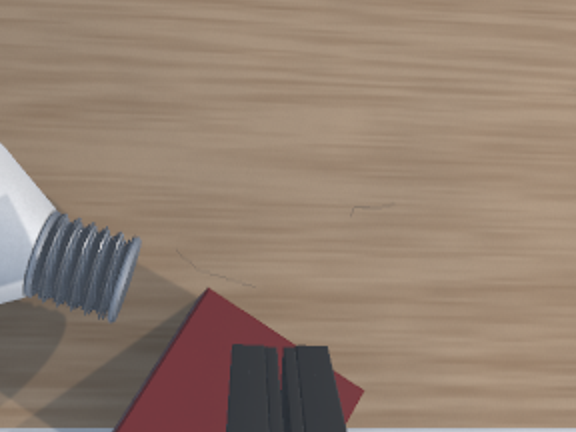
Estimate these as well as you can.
Input: Along the viewing direction, how far away is the block at pixel column 195, row 409?
Output: 18.8 cm
Input: Need depth of the surface at column 431, row 349 from the camera.
Output: 25.1 cm
Input: What is the distance between the camera and the surface at column 137, row 333?
Output: 23.5 cm
Input: quick q: the surface at column 341, row 17 under 50 cm from the cam?
Output: yep
Input: The surface at column 9, row 131 is how far from the camera?
Output: 23.8 cm
Input: From where this photo was taken, how far away is the surface at column 385, row 145?
Output: 25.9 cm
